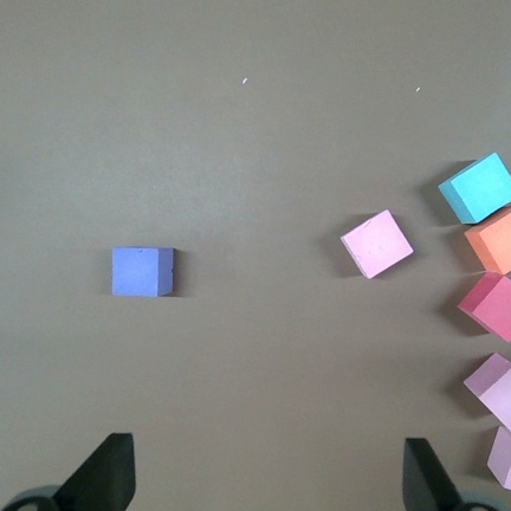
Q: 13 centimetres of clearance, enough for the pink block at (377, 245)? Return JSON.
A: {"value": true}
Q: Please give distance of the pink block at (377, 245) from the orange block at (509, 237). Measure in centimetres. Return JSON.
A: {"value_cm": 15.4}
Q: depth of the blue block at (477, 192)
Measure in centimetres. Return JSON.
A: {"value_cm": 53.4}
Q: i need the depth for the pink block at (377, 245)
Measure in centimetres. Return JSON.
A: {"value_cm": 54.6}
